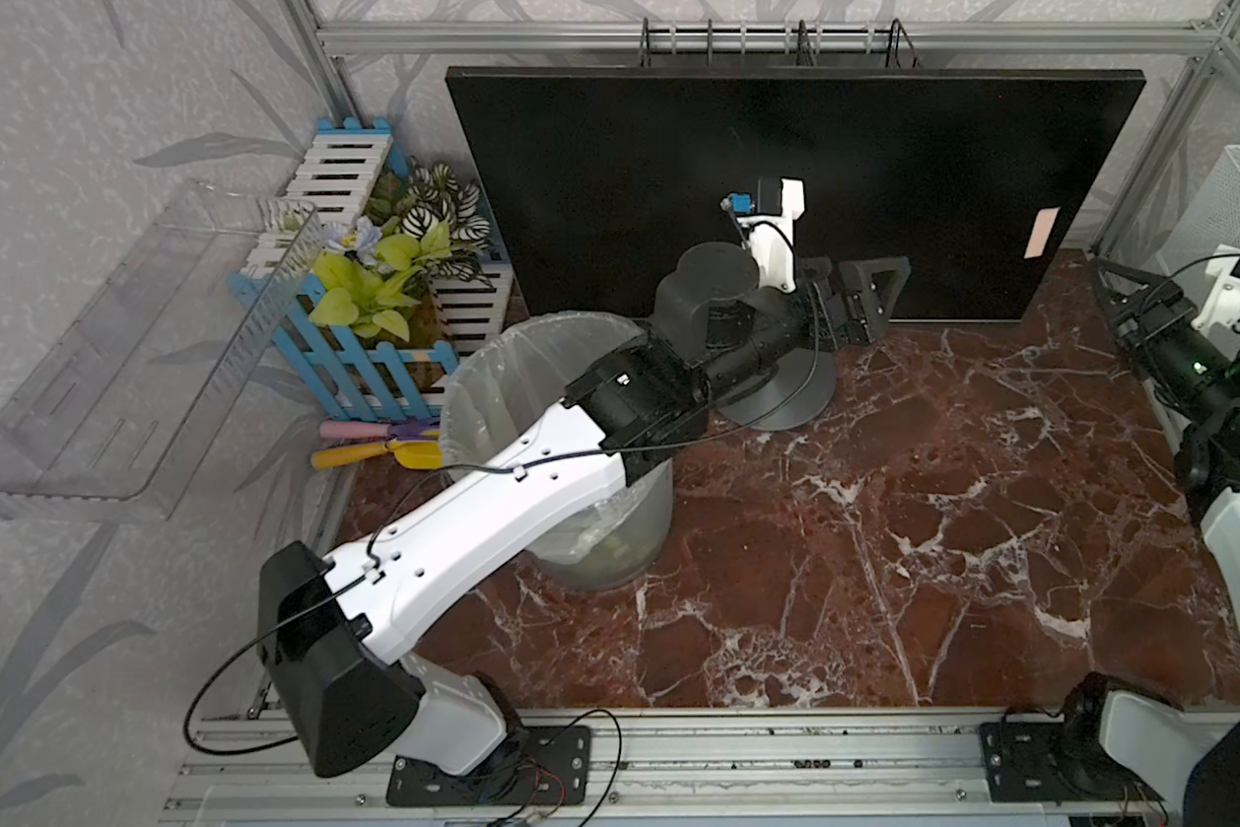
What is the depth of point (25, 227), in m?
0.59
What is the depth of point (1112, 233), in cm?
122.9
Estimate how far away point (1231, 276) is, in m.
0.67
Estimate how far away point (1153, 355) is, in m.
0.67
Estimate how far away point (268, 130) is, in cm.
90.2
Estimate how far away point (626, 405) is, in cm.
50.2
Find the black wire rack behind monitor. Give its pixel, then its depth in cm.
(658, 39), 95.8 cm
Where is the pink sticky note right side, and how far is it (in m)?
(1036, 246), 0.796 m
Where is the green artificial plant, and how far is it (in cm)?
(416, 214), 86.9 cm
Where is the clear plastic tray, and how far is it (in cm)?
(126, 408), 69.3 cm
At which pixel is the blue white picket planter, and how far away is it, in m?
(335, 179), 0.938 m
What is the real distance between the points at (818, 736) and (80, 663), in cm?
70.0
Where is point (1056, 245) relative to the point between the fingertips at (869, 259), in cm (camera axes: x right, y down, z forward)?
23.4, -2.5, 15.1
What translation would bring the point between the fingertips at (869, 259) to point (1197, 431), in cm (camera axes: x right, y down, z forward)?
26.8, 14.6, -3.6
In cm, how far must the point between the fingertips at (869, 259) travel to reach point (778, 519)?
42.6
